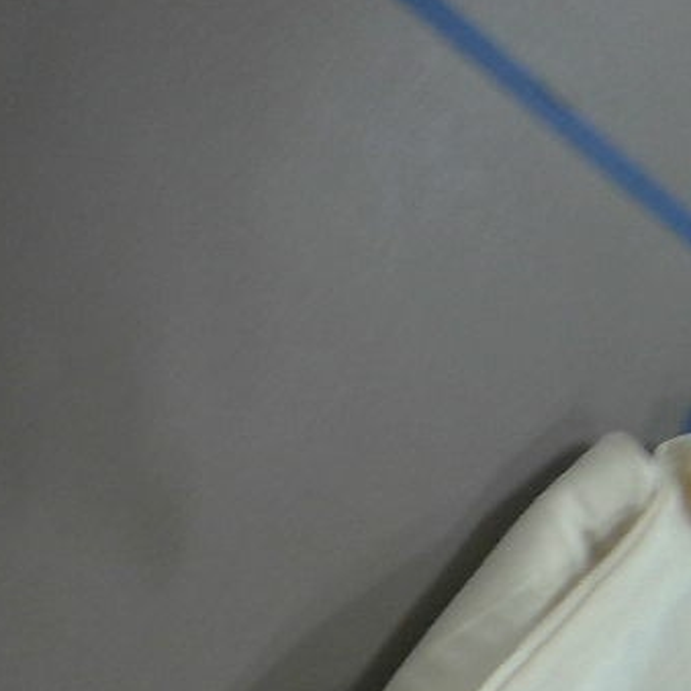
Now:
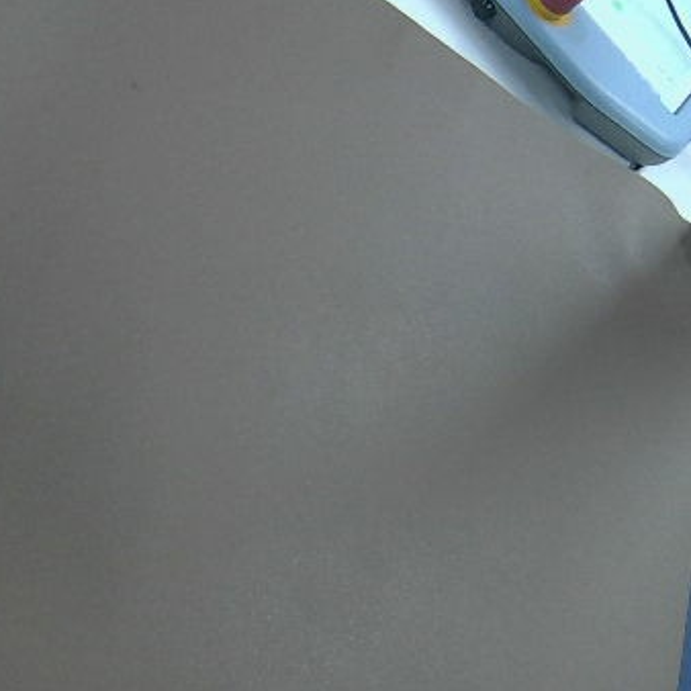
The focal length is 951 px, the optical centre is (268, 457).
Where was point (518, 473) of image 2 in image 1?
out of view
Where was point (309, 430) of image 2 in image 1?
out of view
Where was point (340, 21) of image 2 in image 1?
out of view
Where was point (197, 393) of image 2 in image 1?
out of view
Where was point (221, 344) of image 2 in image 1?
out of view
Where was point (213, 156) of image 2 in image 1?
out of view
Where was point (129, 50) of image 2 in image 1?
out of view
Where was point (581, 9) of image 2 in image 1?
out of view
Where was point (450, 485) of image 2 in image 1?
out of view
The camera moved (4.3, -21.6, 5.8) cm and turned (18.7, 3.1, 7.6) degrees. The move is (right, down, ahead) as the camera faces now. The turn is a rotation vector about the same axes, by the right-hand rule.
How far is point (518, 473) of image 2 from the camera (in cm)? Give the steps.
Match in image 1: out of view, so can't triangulate
Estimated depth ≈ 34.8 cm
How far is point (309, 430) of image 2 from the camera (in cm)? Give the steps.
Match in image 1: out of view, so can't triangulate
Estimated depth ≈ 31.3 cm
